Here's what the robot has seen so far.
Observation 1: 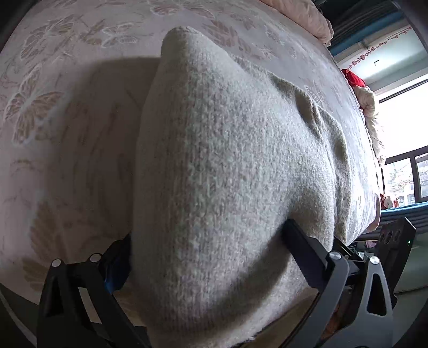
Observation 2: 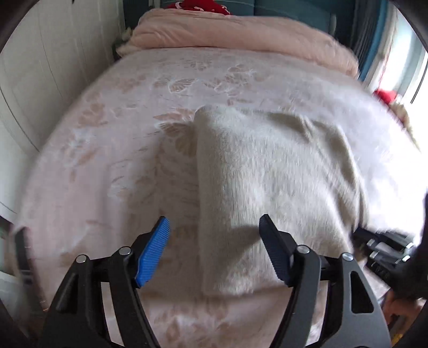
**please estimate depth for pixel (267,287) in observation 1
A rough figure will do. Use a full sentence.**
Pixel (267,287) in observation 1 is at a depth of 9cm.

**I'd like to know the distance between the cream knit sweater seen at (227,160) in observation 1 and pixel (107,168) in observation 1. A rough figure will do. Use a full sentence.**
The direct distance between the cream knit sweater seen at (227,160) in observation 1 and pixel (107,168) in observation 1 works out to 9cm.

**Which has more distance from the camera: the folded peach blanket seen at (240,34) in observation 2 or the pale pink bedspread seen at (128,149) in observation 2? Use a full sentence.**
When the pale pink bedspread seen at (128,149) in observation 2 and the folded peach blanket seen at (240,34) in observation 2 are compared by camera distance, the farther is the folded peach blanket.

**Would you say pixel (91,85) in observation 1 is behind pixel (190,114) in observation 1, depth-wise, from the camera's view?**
yes

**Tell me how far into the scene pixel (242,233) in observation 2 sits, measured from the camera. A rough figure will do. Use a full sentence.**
In camera coordinates, pixel (242,233) in observation 2 has a depth of 12cm.

